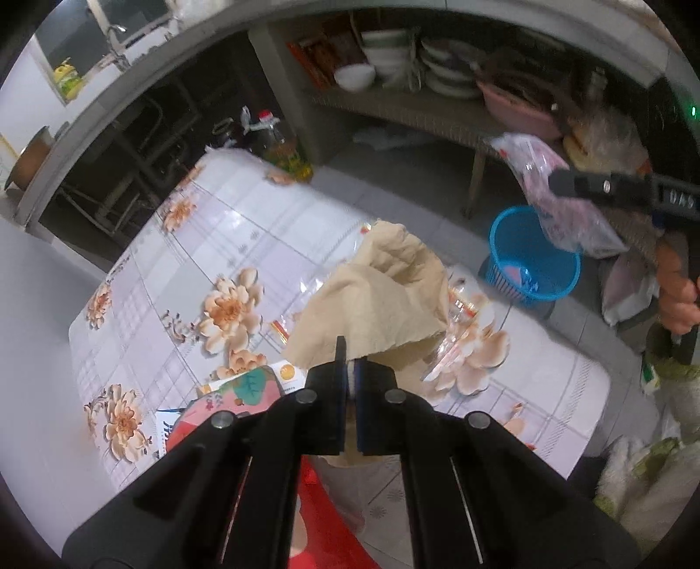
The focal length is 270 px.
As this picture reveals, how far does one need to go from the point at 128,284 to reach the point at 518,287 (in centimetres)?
78.4

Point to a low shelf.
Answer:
[420,110]

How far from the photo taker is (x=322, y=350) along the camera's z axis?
12.8 centimetres

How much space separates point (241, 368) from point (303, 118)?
910 mm

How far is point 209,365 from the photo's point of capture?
274mm

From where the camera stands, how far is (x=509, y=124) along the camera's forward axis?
47.9cm

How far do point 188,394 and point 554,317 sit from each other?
0.894 meters

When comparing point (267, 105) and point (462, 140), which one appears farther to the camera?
point (267, 105)

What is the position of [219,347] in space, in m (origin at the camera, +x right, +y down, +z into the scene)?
(-0.155, 0.081, 0.282)

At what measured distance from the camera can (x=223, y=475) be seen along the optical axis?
4.8 cm

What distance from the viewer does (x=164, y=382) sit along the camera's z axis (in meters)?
0.274

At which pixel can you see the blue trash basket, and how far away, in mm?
(533, 256), 657 mm

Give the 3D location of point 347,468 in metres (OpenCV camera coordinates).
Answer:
(-0.004, 0.173, 0.201)

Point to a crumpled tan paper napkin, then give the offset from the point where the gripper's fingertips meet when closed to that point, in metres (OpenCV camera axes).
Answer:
[376, 302], offset (0.012, -0.023, -0.003)

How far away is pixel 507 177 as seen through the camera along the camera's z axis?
877mm

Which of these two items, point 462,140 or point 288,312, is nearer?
point 288,312

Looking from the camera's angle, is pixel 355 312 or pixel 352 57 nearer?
pixel 355 312

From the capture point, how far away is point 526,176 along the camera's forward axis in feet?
0.397

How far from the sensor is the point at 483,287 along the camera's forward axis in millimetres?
259

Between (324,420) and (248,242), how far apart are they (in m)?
0.312

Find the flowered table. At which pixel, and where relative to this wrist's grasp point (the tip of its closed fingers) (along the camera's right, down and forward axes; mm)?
[244,228], offset (-151, -106, 225)
